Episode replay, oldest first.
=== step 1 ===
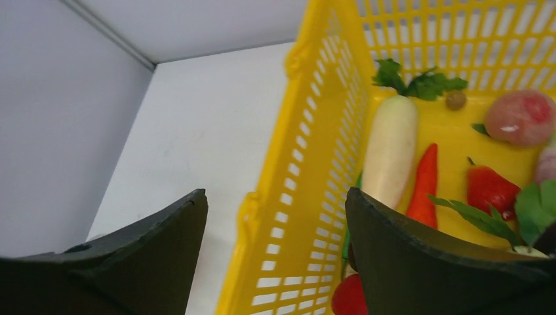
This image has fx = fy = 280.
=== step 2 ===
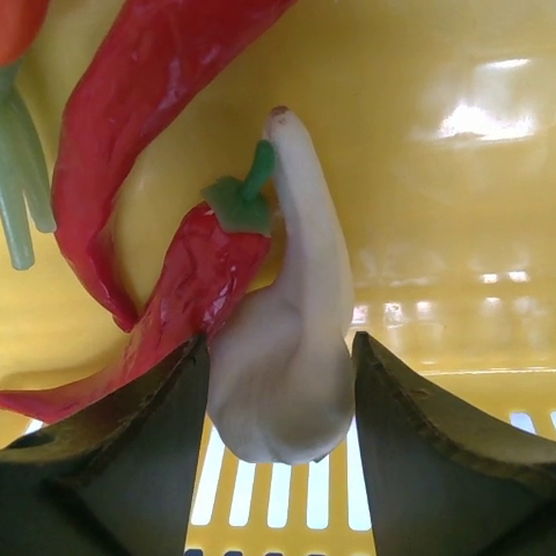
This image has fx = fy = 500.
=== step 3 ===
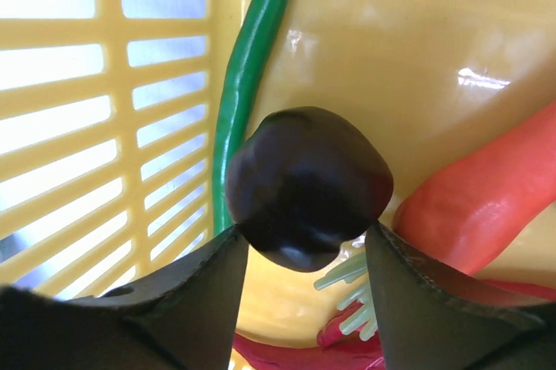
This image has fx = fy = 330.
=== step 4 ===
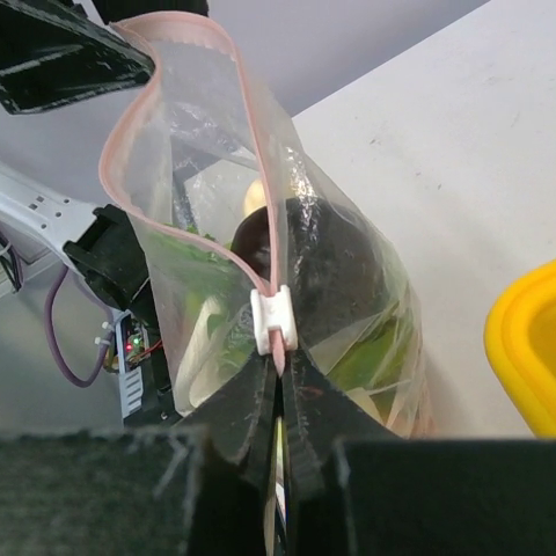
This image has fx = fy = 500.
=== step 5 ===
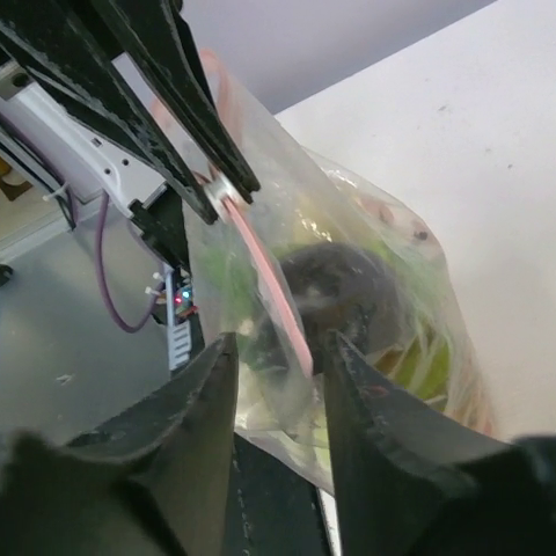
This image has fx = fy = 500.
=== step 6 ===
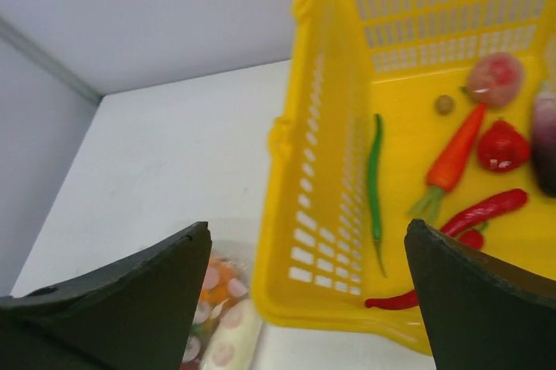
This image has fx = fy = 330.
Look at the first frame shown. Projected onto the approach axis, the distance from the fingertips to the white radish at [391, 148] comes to 7 inches.
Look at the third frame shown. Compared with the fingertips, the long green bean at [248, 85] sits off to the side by 1 inch left.
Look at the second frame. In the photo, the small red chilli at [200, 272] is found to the left of the gripper.
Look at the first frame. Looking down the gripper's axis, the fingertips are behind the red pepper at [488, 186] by 4 inches.
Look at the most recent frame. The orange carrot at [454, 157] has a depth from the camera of 17 inches.
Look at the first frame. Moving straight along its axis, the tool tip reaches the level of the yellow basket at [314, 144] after 5 inches.
